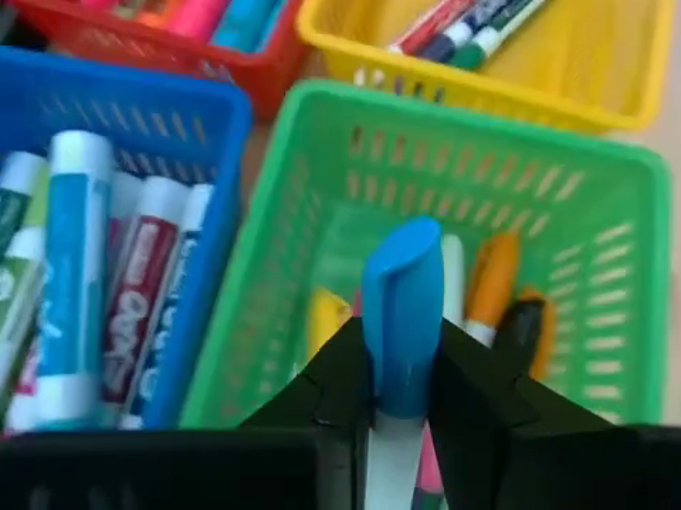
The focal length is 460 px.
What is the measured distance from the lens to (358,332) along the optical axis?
0.306 feet

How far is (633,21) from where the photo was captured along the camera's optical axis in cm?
15.9

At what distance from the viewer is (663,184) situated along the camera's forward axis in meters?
0.126

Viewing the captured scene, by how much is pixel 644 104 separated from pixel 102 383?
19.0cm

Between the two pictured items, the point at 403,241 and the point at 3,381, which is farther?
the point at 3,381

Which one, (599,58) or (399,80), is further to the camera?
(599,58)

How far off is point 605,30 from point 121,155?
19.4 centimetres

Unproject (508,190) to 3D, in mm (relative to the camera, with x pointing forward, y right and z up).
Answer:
(153, 57, 22)

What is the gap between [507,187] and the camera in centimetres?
15.2

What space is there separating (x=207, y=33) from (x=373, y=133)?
0.314 feet

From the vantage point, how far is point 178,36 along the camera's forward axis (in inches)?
5.75

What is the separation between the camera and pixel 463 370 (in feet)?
0.247

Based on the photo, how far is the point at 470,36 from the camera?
19.7cm

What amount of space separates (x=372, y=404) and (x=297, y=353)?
85 mm

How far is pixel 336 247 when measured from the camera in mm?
180

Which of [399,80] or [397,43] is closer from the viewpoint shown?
[399,80]

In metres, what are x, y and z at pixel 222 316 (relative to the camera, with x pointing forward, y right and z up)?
(0.118, -0.030, -0.016)
